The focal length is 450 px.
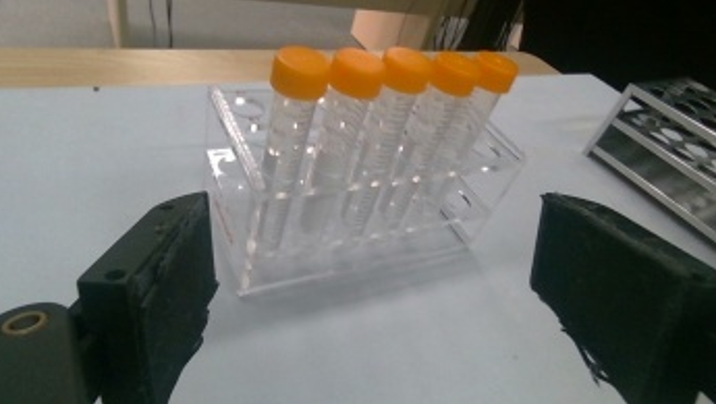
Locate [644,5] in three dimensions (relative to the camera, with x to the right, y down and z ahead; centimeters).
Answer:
(68.7, -47.4, 113.9)

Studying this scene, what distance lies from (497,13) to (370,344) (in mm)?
1492

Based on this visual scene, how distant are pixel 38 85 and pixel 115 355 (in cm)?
35.7

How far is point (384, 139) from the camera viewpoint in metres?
0.201

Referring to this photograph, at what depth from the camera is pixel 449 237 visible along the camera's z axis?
0.979ft

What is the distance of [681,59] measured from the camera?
1080mm

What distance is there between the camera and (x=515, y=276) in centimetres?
28.8

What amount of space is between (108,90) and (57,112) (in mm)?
44

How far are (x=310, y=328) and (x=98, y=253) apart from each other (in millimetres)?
112

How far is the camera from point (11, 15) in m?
1.659

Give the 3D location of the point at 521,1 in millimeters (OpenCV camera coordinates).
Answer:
(521, -644, 1487)

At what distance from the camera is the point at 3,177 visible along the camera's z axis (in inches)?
9.14

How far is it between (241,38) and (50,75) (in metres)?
1.810

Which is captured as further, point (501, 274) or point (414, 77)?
point (501, 274)

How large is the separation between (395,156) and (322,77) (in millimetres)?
66

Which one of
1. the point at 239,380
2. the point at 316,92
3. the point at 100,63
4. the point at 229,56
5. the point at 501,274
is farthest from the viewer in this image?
the point at 229,56

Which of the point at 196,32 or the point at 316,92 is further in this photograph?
the point at 196,32

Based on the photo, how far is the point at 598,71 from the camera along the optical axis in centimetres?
127.2

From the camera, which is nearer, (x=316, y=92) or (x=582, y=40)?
(x=316, y=92)

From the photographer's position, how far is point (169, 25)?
1389 mm

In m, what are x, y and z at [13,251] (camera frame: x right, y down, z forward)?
(-0.164, 0.024, 0.201)

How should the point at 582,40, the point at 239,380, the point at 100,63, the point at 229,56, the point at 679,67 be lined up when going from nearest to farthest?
the point at 239,380 → the point at 100,63 → the point at 229,56 → the point at 679,67 → the point at 582,40

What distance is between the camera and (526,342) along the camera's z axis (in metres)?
0.250
